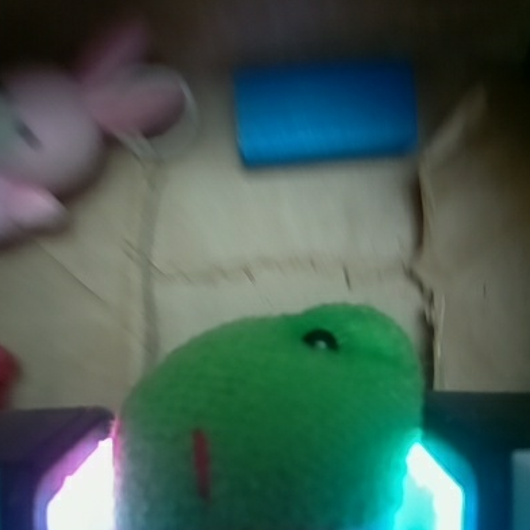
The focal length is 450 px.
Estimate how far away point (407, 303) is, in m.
0.162
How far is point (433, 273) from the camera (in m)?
0.158
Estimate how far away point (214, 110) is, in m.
0.166
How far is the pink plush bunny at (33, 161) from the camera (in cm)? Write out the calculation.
Actual size ≈ 4.8 cm
Opposite edges: (4, 73), (55, 224)
Size in the image = √((55 - 4)² + (224 - 73)²) = 159 px
Distance = focal length × actual size / size in the image = 450 × 4.8 / 159 = 13.6 cm
